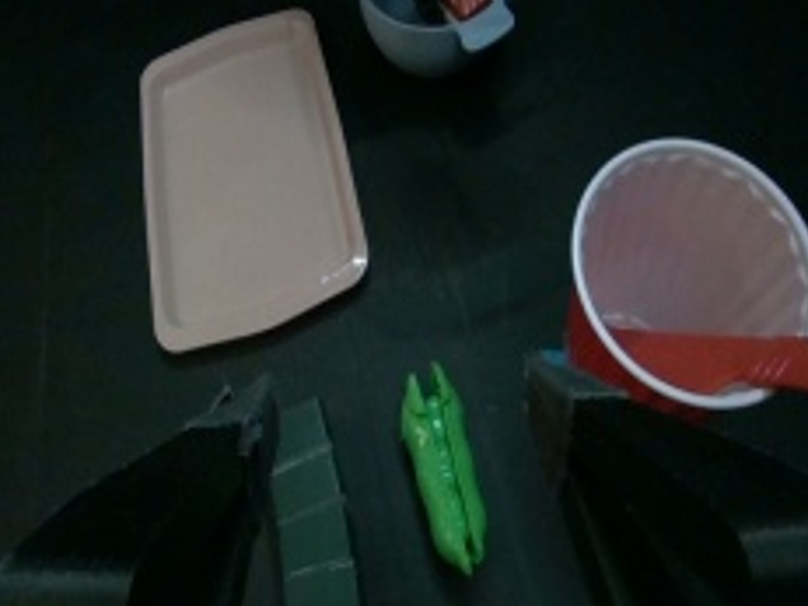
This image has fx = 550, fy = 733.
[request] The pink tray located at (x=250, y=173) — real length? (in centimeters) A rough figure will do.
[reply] 23 cm
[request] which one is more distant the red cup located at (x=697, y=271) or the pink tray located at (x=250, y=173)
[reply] the pink tray
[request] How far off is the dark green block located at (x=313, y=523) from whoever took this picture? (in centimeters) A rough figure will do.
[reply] 28 cm
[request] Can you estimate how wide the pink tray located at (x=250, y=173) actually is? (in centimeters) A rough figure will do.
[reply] 15 cm
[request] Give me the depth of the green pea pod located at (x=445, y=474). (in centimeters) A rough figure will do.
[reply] 30 cm
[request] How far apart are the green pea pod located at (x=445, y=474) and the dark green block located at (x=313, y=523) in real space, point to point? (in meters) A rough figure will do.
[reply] 0.07 m
